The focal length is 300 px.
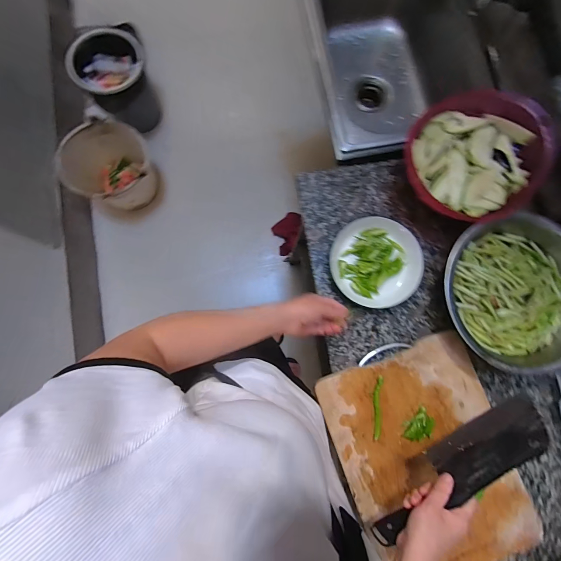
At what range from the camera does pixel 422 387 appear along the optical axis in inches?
21.51

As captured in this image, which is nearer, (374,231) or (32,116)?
(374,231)

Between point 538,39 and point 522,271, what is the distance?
0.424 meters

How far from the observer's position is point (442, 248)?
58.9cm

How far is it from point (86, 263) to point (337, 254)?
1.059m

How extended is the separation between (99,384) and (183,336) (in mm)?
166

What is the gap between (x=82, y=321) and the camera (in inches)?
43.85

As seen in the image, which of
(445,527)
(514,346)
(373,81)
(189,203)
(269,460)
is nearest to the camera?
(269,460)

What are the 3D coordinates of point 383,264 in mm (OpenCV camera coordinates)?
(195, -30, 565)

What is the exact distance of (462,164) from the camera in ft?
1.780

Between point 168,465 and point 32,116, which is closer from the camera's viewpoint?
point 168,465

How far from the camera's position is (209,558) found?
0.460 ft

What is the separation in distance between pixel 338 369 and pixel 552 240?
0.456 metres

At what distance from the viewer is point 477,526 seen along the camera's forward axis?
0.528 meters

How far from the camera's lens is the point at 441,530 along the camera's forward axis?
36.3cm

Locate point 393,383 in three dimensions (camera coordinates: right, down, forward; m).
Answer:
(0.204, 0.186, 0.540)

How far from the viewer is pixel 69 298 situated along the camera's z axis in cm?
107.1

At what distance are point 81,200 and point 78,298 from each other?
1.303 feet

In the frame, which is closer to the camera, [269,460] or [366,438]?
[269,460]

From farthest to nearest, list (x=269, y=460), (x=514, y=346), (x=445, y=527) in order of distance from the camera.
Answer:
(x=514, y=346) → (x=445, y=527) → (x=269, y=460)

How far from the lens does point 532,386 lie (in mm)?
570

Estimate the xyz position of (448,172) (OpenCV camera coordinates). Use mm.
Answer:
(308, -197, 543)

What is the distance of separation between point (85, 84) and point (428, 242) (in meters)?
1.277
